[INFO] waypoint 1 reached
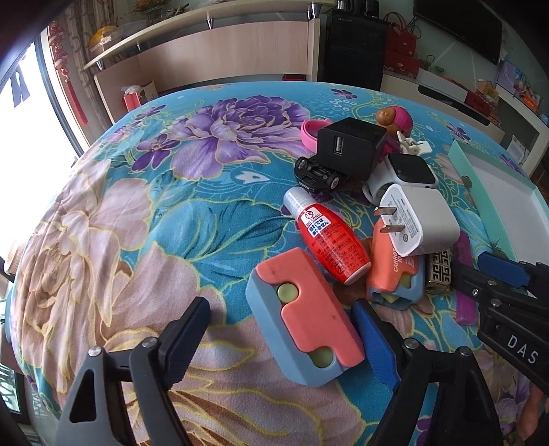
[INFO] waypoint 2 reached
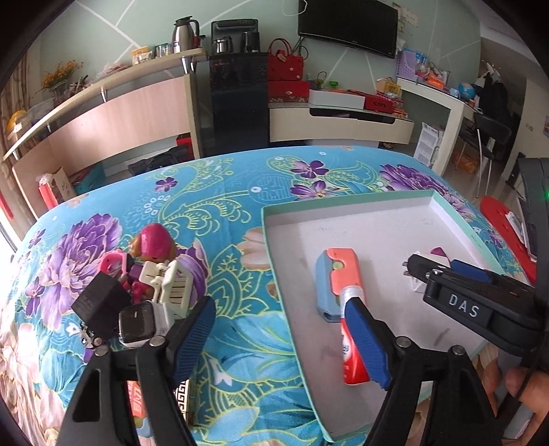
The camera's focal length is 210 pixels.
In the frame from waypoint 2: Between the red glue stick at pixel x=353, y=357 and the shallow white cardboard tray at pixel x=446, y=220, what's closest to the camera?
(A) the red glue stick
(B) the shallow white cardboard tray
A
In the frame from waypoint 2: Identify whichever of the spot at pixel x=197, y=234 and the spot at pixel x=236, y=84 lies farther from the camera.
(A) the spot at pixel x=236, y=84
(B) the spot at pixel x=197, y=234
A
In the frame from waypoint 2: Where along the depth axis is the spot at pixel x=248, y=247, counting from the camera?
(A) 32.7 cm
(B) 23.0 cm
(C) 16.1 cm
B
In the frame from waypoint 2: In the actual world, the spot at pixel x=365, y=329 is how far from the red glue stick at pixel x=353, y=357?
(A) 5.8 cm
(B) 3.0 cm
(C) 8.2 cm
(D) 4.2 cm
A
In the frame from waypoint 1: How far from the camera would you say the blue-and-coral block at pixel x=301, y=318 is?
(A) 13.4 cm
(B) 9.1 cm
B
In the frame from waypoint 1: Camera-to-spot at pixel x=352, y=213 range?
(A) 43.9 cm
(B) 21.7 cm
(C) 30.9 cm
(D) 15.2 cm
D
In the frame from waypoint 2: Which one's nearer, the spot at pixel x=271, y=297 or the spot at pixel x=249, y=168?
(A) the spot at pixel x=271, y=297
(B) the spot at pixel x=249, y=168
A
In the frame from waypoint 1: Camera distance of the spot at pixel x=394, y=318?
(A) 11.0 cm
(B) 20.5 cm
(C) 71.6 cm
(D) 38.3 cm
A
